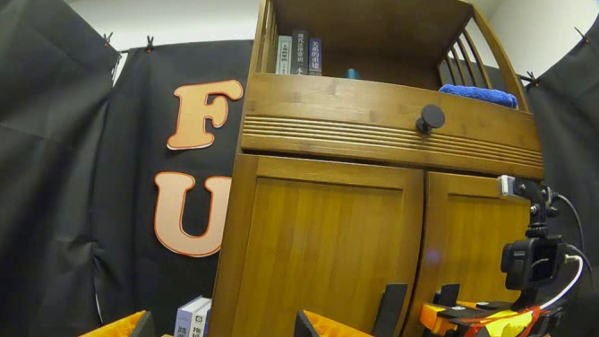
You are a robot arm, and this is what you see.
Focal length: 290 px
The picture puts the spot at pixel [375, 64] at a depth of 0.92m.
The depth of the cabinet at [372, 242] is 0.40m.
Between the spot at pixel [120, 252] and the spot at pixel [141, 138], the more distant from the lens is the spot at pixel [141, 138].
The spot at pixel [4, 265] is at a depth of 0.45m.
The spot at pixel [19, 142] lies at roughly 0.55m from the camera.
